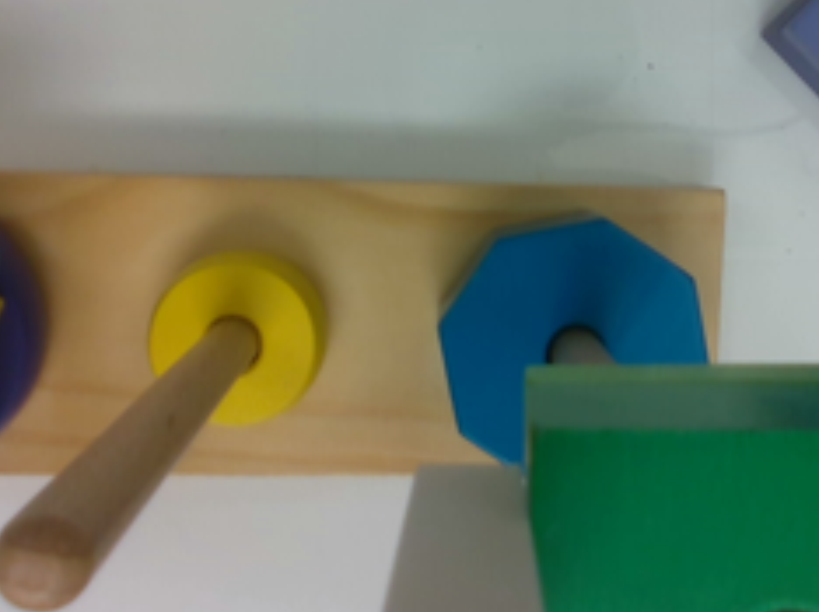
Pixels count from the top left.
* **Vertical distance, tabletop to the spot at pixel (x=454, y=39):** 0.000 metres
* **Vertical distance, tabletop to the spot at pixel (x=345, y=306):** 0.019 metres
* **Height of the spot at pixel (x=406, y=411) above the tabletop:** 0.019 metres
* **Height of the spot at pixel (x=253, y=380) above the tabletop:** 0.039 metres
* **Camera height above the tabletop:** 0.327 metres
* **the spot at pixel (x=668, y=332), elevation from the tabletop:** 0.049 metres
